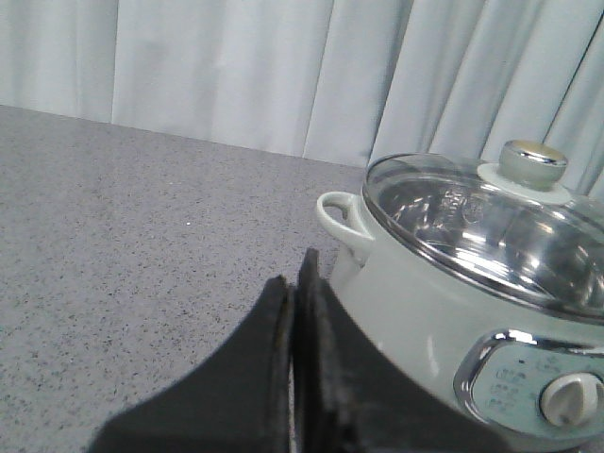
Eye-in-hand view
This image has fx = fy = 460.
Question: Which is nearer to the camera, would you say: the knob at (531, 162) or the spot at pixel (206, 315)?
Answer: knob at (531, 162)

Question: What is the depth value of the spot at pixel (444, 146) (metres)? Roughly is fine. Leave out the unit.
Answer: 0.80

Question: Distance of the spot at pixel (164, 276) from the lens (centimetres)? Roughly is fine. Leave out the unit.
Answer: 44

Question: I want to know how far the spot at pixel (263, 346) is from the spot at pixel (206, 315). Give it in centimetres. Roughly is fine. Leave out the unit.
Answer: 34

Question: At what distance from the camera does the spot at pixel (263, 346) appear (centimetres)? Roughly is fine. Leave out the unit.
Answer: 8

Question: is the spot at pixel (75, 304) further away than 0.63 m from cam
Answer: no

